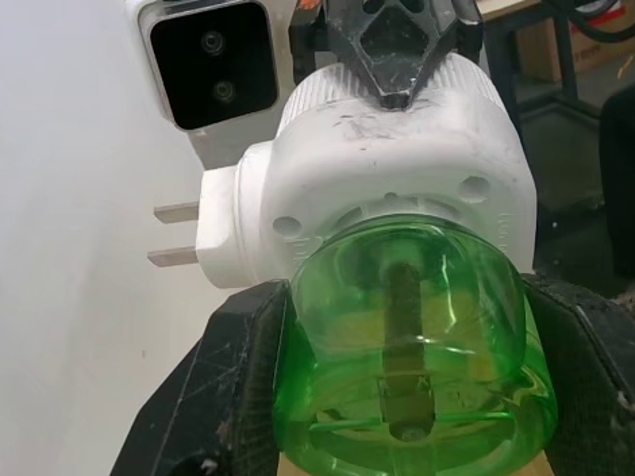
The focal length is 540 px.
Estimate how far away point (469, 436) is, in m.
0.080
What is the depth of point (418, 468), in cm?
8.2
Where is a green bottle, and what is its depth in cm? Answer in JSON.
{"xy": [416, 392], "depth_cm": 7.5}
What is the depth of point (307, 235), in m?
0.104
